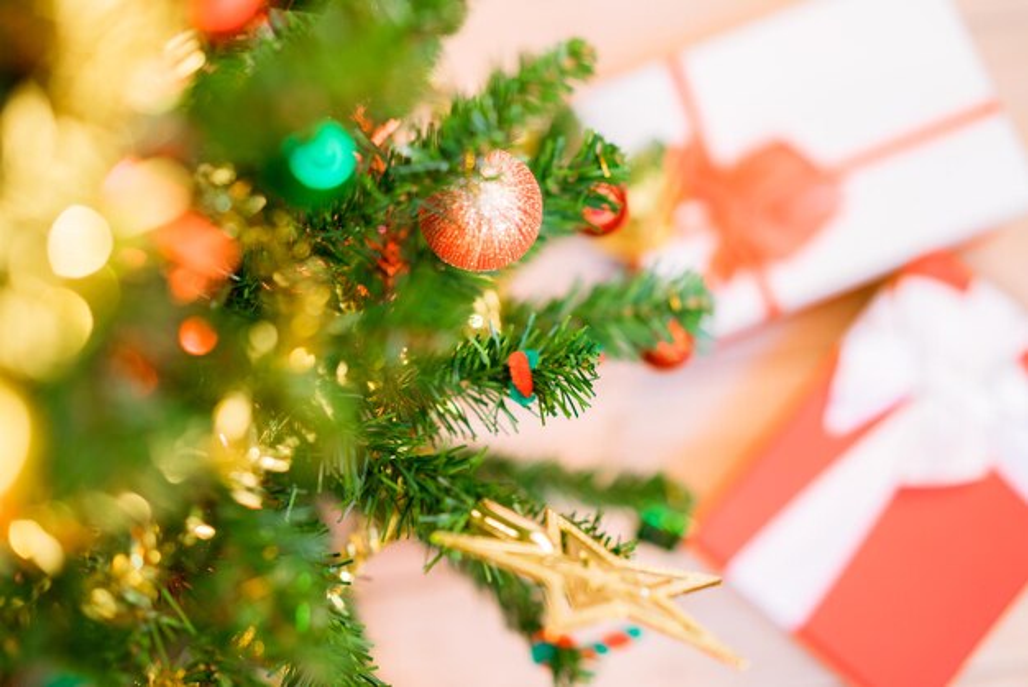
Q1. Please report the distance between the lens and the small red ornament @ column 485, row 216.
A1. About 377 mm from the camera.

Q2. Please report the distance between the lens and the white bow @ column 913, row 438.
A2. About 613 mm from the camera.

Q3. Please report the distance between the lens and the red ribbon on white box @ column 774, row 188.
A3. About 618 mm from the camera.

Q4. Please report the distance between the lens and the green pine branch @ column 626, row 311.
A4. About 493 mm from the camera.

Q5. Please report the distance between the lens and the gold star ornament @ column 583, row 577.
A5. About 344 mm from the camera.

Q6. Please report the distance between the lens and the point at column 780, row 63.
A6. About 625 mm from the camera.

